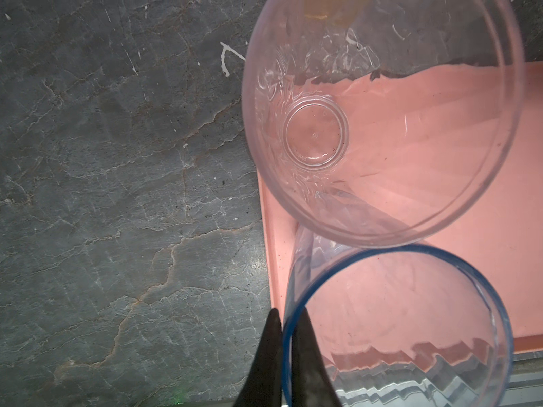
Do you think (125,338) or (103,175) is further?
(125,338)

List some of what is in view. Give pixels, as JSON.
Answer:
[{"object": "tall blue-tinted glass", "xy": [386, 352]}, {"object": "tall clear glass", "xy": [315, 137]}]

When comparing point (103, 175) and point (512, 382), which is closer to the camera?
point (103, 175)

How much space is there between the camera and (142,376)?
0.26 meters

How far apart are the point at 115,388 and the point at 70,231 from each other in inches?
6.55

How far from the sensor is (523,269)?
0.22 meters

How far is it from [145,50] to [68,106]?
8.0 cm

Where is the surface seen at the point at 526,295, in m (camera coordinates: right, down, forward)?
(0.273, 0.092, 0.227)

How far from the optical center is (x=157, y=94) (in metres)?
0.20

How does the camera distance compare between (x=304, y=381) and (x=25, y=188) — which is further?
(x=25, y=188)

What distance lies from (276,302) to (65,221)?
0.688 feet

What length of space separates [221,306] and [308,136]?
7.09 inches

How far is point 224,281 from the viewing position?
0.24 m

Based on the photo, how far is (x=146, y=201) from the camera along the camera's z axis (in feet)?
0.72

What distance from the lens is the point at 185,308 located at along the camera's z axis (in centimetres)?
24.3

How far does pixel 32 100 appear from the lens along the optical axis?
205 mm

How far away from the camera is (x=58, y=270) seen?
23.8 centimetres

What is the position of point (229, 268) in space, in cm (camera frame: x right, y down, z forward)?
(-4.0, 6.0, 23.2)
